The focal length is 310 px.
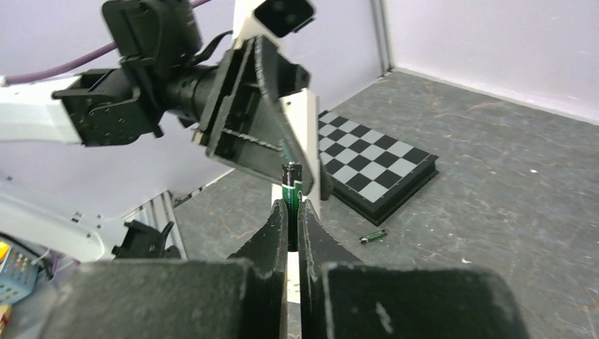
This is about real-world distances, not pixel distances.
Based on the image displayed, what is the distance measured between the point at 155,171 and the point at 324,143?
424mm

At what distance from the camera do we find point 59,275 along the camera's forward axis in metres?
0.671

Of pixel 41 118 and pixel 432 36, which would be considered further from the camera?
pixel 432 36

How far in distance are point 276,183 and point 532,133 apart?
545mm

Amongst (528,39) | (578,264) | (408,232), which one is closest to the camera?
(578,264)

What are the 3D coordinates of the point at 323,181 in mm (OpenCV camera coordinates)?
(19, 8, 229)

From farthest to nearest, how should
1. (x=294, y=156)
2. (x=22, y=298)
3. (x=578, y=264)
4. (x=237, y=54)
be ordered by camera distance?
(x=22, y=298)
(x=578, y=264)
(x=237, y=54)
(x=294, y=156)

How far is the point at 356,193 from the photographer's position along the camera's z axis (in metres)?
0.518

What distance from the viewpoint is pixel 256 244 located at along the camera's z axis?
9.0 centimetres

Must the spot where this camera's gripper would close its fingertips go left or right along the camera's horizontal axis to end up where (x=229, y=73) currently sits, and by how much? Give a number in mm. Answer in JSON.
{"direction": "left", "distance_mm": 51}

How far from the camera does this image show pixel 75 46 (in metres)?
0.563

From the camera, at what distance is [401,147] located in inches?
22.26

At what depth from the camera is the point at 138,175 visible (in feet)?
2.406

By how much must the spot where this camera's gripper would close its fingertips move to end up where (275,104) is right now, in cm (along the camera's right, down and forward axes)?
(-1.5, -6.4, 7.0)

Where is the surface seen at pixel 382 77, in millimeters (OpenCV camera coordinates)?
(250, -276, 903)

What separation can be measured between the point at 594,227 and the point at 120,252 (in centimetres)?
63.6

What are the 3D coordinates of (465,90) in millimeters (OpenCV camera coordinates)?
(380, -182, 686)

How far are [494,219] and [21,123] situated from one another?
58.9 cm

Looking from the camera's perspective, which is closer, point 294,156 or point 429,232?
point 294,156

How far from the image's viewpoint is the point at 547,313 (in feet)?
1.124

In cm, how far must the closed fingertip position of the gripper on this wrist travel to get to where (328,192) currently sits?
8.5

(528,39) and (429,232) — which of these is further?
(528,39)

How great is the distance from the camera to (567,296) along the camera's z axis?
348 mm

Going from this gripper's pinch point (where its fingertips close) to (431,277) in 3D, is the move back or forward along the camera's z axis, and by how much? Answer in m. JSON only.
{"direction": "back", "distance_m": 0.116}

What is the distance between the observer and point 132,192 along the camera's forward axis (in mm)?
746

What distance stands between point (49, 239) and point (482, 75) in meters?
0.836

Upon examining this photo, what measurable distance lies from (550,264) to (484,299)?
467 millimetres
